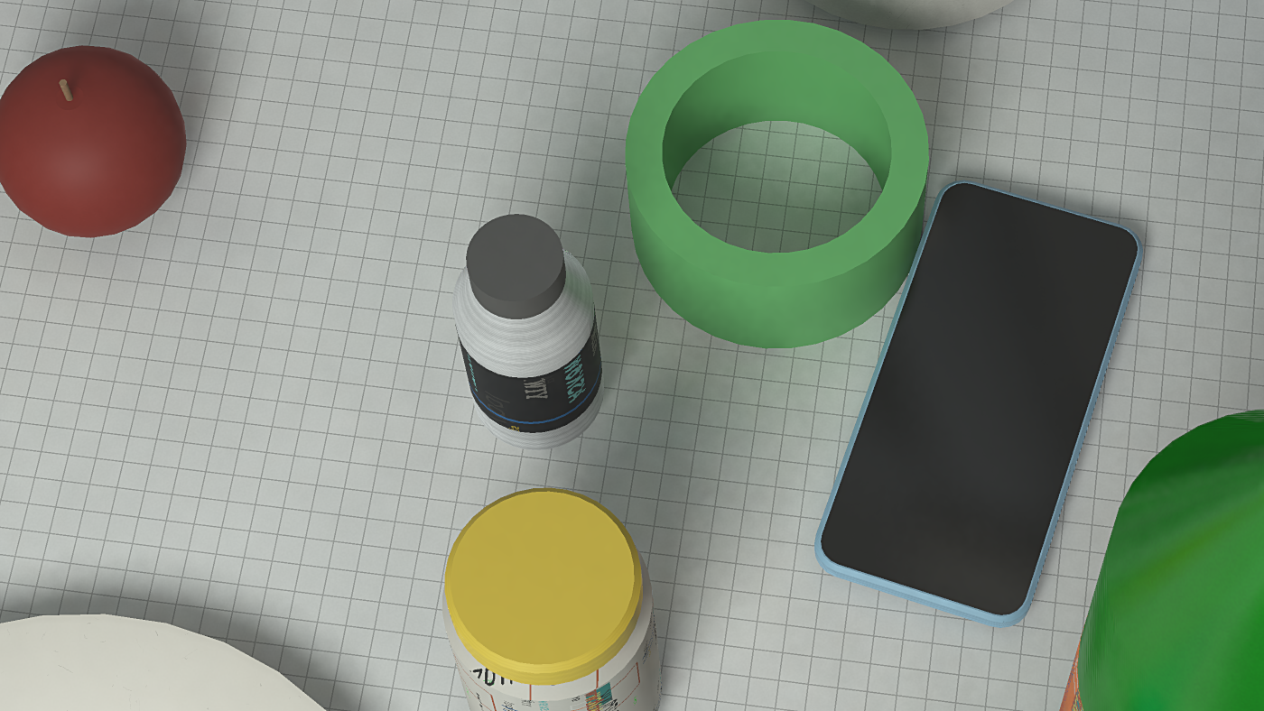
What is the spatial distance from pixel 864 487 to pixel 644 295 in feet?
0.344

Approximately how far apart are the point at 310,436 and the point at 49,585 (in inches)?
3.90

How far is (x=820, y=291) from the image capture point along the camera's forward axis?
3.148ft

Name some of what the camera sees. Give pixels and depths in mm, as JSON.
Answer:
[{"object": "bottle", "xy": [528, 335], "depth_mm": 913}]

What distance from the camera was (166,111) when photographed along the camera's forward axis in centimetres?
99.3

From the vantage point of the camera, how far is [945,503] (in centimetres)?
96.1

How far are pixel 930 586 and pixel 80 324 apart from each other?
30.5 cm

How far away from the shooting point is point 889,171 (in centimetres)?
96.8

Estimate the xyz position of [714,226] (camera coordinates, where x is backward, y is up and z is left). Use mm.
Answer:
(-1016, 45, -29)

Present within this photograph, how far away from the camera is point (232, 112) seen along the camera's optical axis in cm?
104.3

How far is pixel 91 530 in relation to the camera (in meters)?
0.979

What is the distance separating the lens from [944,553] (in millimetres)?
954

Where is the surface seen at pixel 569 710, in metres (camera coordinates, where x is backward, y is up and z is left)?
(-0.867, -0.105, 0.018)

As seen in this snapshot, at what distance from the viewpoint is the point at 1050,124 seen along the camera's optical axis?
3.370 feet

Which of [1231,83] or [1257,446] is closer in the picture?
[1257,446]

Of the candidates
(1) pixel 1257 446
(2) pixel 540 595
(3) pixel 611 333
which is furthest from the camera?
(3) pixel 611 333

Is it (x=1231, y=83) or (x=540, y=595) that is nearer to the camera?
(x=540, y=595)

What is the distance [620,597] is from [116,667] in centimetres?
19.1
